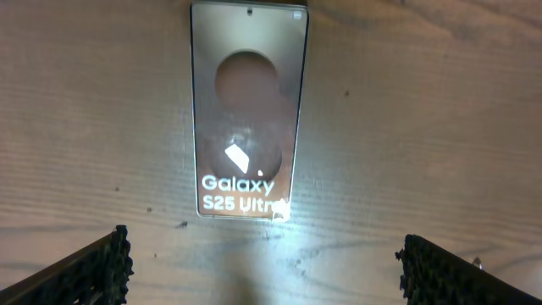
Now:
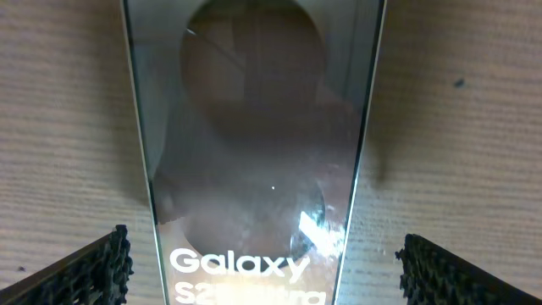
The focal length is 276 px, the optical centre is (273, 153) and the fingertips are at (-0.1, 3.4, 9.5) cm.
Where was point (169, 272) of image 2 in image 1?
[201, 189]
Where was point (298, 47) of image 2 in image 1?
[267, 77]
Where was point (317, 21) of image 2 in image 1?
[275, 64]
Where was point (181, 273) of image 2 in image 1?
[207, 189]
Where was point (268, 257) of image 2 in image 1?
[253, 180]
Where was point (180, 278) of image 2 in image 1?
[206, 192]
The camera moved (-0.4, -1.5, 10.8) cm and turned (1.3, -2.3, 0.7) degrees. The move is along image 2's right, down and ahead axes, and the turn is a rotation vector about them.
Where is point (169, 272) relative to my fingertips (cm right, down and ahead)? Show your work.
Match in image 1: (201, 189)
Lens distortion: small
With the camera's turn undone = (201, 189) rotated by (-1.3, 2.3, -0.7) degrees = (213, 196)
Disparity in y = 196 - 272 = -76 px
Pixels from centre = 196 - 153 = 43 px
Depth = (focal length * move down - pixels from centre * move ahead) / disparity = (276 * (-1.5) - 43 * 10.8) / (-76) = (-414 - 464.4) / (-76) = -878.4 / (-76) = 11.6 cm
Right of the camera = (x - centre x) * depth / focal length = (169 - 273) * 11.6 / 276 = -4.4 cm
Down from the camera = (y - centre y) * depth / focal length = (272 - 153) * 11.6 / 276 = 5.0 cm
From the fingertips = (right, down, depth) - fingertips = (-4.4, 5.0, 11.6) - (-0.1, 3.4, 9.5) = (-4.3, 1.6, 2.1) cm
Between the fingers? no
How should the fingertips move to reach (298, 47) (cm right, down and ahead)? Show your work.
Match in image 1: (267, 77)
Lens distortion: small
With the camera's turn undone = (267, 77) rotated by (-1.3, 2.3, -0.7) degrees = (277, 84)
Disparity in y = 84 - 47 = 37 px
Pixels from centre = 84 - 153 = -69 px
Depth = (focal length * move down - pixels from centre * move ahead) / disparity = (276 * (-1.5) - (-69) * 10.8) / 37 = (-414 - (-745.2)) / 37 = 331.2 / 37 = 9.0 cm
Right of the camera = (x - centre x) * depth / focal length = (298 - 273) * 9.0 / 276 = 0.8 cm
Down from the camera = (y - centre y) * depth / focal length = (47 - 153) * 9.0 / 276 = -3.5 cm
From the fingertips = (right, down, depth) - fingertips = (0.8, -3.5, 9.0) - (-0.1, 3.4, 9.5) = (0.9, -6.9, -0.5) cm
Between the fingers? no
